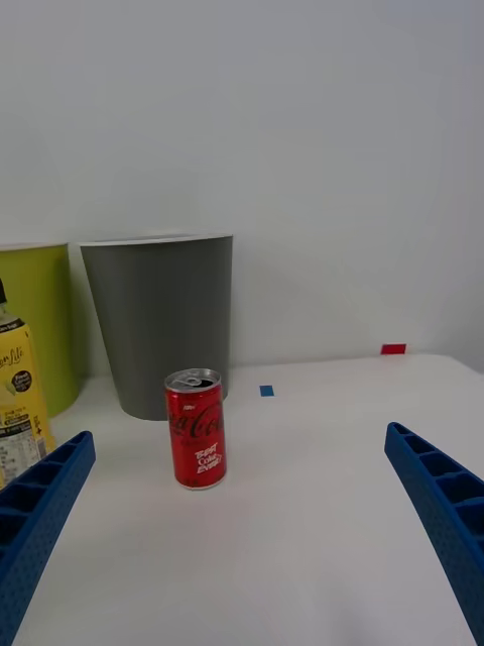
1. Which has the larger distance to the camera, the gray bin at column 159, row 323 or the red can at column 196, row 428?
The gray bin
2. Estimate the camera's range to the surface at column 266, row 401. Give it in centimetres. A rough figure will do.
55 centimeters
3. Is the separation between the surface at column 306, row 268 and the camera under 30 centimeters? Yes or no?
No
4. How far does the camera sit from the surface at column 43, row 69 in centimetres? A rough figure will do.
54 centimeters
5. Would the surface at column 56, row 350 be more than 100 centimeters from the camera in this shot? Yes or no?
No
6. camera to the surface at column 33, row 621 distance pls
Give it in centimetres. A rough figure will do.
26 centimeters
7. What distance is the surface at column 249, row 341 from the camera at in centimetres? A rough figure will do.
68 centimeters
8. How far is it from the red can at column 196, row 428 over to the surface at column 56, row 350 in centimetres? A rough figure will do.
27 centimeters
